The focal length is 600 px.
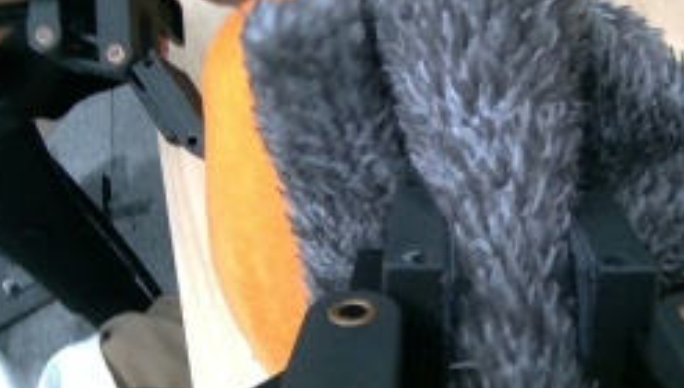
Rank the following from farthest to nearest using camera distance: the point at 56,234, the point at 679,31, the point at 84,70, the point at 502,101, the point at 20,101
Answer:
the point at 56,234 → the point at 20,101 → the point at 679,31 → the point at 84,70 → the point at 502,101

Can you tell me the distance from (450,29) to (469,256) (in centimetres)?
2.9

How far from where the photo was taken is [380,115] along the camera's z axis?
0.280ft

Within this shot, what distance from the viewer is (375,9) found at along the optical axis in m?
0.079

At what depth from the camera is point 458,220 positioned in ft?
0.257

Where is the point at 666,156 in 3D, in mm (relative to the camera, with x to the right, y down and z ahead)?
(48, -6, 84)

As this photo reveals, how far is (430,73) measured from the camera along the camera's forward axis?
0.251 ft

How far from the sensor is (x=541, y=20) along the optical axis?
74 millimetres

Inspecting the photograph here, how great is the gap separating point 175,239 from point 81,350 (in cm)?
13.9

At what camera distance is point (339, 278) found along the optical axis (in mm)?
95

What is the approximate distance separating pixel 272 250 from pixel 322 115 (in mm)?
71

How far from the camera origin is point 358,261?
0.089m

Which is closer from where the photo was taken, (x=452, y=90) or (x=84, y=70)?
(x=452, y=90)

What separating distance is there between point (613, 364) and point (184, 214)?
0.839 ft

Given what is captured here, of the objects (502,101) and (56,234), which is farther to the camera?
(56,234)

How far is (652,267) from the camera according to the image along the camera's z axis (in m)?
0.067

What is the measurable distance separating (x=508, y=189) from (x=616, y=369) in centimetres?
2.6

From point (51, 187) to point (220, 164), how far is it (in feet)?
1.148

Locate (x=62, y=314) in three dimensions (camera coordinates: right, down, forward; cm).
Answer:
(-55.6, 24.2, 132.3)

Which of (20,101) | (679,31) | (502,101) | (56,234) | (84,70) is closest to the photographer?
(502,101)

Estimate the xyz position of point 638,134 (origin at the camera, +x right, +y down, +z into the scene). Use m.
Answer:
(0.044, -0.009, 0.084)

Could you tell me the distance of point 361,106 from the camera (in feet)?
0.278

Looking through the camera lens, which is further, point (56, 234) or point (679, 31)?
point (56, 234)
